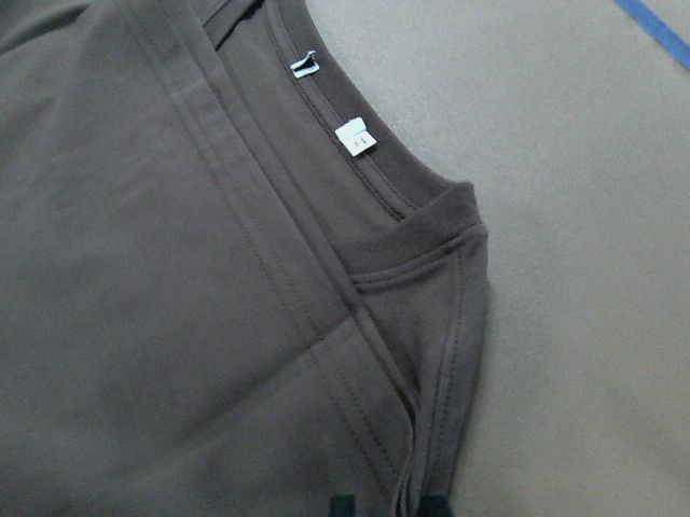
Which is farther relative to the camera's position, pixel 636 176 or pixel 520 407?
pixel 636 176

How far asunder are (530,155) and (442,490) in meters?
0.137

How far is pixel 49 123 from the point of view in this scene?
0.845ft

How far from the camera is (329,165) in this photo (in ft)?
0.728

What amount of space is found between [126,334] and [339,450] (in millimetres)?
97

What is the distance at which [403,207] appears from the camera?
20.6cm

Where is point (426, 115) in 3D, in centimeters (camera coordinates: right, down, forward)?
(3.6, -6.4, 22.7)

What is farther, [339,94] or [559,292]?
[339,94]

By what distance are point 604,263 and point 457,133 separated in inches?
3.22

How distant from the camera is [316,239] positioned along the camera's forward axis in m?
0.206

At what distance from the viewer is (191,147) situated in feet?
0.777

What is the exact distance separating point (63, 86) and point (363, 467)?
0.816 ft

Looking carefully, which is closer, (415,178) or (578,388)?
(578,388)

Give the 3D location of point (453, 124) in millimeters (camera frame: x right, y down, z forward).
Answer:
(48, -59, 223)

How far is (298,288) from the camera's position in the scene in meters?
0.198

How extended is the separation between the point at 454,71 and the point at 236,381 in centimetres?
17.0

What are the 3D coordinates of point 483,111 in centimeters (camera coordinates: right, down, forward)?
(6.2, -6.5, 22.4)

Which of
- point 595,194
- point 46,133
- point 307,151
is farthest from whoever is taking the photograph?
point 46,133

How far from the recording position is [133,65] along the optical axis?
0.878 ft

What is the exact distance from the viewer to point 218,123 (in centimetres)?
24.1

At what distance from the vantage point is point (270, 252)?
0.206 metres

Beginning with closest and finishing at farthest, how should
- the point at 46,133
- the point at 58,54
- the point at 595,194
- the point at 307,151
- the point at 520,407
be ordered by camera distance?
the point at 520,407
the point at 595,194
the point at 307,151
the point at 46,133
the point at 58,54

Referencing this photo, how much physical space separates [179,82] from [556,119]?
0.185 meters
